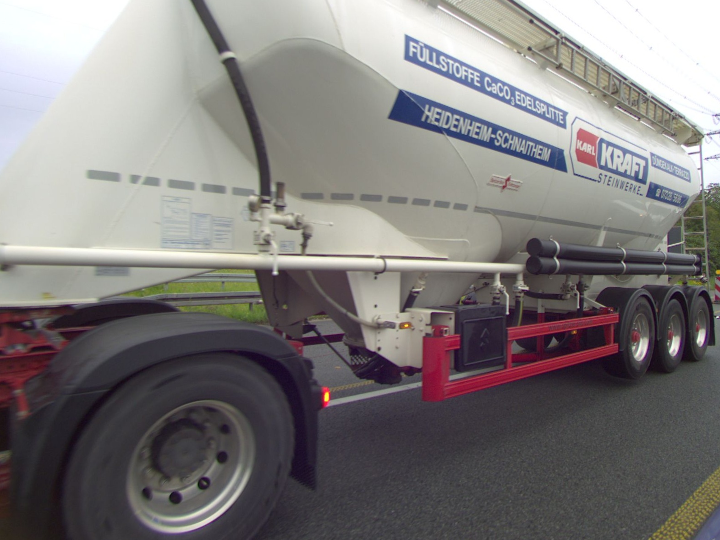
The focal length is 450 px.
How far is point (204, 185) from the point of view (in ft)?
9.40

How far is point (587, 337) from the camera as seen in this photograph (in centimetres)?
571

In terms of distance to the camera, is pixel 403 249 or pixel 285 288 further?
pixel 285 288

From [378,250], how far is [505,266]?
4.48ft

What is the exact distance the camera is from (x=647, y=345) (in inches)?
230

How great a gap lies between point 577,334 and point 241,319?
4.12 meters

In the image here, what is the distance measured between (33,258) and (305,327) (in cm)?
285

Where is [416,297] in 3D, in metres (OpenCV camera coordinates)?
(0.51, 0.23, 4.01)

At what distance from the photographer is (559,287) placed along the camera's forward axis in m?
5.82

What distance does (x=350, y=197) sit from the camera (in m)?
3.27

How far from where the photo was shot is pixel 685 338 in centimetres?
661

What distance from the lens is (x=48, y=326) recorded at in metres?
2.54

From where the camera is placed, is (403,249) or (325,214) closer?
(325,214)

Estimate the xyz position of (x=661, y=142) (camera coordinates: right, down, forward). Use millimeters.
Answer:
(4079, -1662, 5965)

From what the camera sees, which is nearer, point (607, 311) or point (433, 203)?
point (433, 203)

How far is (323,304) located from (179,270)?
7.02ft

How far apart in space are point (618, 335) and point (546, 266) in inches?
67.0

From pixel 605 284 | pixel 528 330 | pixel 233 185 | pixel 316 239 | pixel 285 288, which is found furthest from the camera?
pixel 528 330

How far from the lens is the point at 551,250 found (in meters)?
4.30

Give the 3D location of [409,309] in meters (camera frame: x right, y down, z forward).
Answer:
(0.45, 0.34, 4.07)

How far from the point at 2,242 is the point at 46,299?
453 mm

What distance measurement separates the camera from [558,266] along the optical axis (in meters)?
4.33

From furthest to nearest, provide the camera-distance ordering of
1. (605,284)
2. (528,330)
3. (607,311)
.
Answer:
(528,330)
(605,284)
(607,311)
